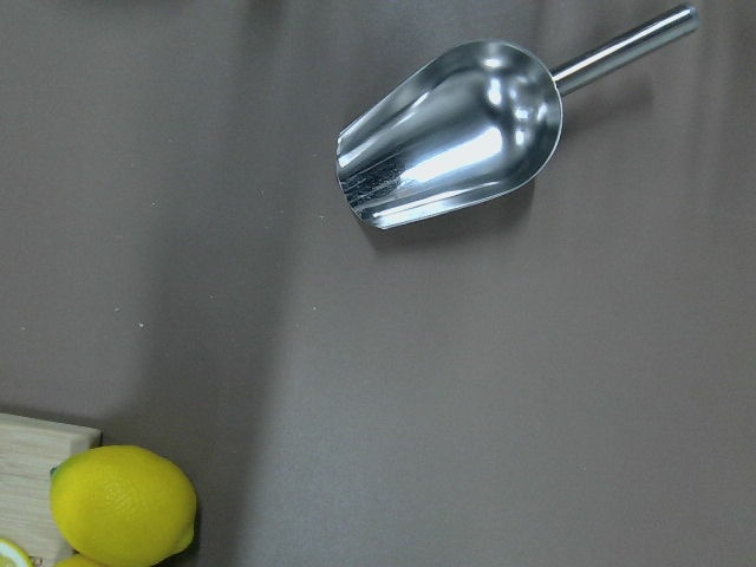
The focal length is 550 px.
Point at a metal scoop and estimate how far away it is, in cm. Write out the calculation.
Position in the image: (456, 130)
Edge pixels: (478, 41), (553, 154)
Size in pixels = sqrt((553 - 478)^2 + (154 - 41)^2) = 136 px
True size ≈ 8.5 cm
Depth = focal length * true size / size in pixels = 550 * 8.5 / 136 = 34.4 cm
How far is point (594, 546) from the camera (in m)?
0.380
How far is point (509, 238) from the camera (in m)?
0.378
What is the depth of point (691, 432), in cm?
38.1
